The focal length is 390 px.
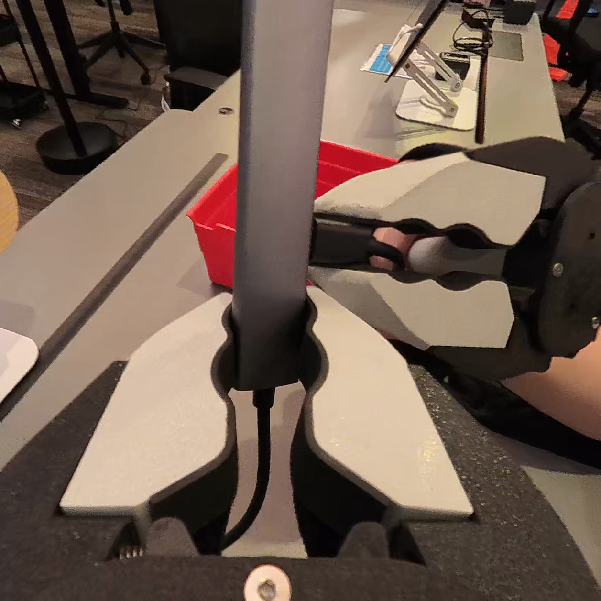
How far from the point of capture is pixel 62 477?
0.062 m

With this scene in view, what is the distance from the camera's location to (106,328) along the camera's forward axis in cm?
40.4

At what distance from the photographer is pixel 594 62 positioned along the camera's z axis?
1658 mm

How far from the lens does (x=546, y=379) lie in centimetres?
33.4

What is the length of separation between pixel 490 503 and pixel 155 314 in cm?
41.0

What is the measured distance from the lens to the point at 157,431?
0.072 meters

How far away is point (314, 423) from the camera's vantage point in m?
0.077

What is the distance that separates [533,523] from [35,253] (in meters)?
0.563

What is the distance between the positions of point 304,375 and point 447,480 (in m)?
0.048

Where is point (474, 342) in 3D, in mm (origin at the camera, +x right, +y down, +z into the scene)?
(65, 17, 152)

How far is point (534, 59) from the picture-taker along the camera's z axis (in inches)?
46.64

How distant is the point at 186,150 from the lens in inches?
26.11

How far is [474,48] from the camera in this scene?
120.2 cm

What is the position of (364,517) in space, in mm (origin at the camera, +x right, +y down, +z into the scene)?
(10, 37, 64)

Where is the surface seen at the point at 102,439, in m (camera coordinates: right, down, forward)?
(-0.038, 0.027, 0.070)
